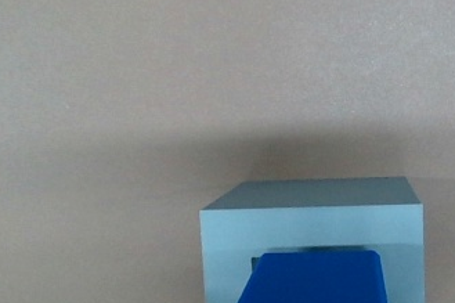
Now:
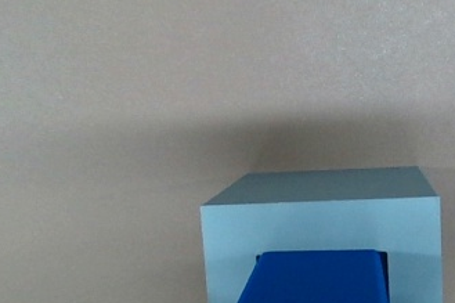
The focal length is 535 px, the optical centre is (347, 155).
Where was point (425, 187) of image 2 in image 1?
[410, 196]
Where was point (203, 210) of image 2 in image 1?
[203, 215]
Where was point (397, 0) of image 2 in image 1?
[387, 20]
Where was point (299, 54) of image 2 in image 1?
[294, 69]
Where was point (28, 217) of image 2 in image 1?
[33, 221]
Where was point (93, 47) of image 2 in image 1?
[99, 60]
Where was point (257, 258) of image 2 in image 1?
[254, 260]
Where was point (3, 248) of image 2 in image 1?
[8, 250]
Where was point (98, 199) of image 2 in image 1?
[101, 205]
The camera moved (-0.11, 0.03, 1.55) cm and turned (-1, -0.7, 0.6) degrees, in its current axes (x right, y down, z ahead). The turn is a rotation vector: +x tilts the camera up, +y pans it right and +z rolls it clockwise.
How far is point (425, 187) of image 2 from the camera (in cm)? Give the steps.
Match in image 1: (410, 196)
Lens distortion: small
Without the rotation = (410, 196) rotated by (1, 0.7, -0.6) degrees = (417, 186)
Disparity in x = 417 - 425 = -8 px, too small to triangulate
Depth by eye ≈ 21.6 cm
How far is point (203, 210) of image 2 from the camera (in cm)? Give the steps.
Match in image 1: (203, 215)
Lens distortion: small
Without the rotation = (203, 215) rotated by (1, 0.7, -0.6) degrees = (211, 207)
Disparity in x = 211 - 203 = 8 px, too small to triangulate
Depth by eye ≈ 20.1 cm
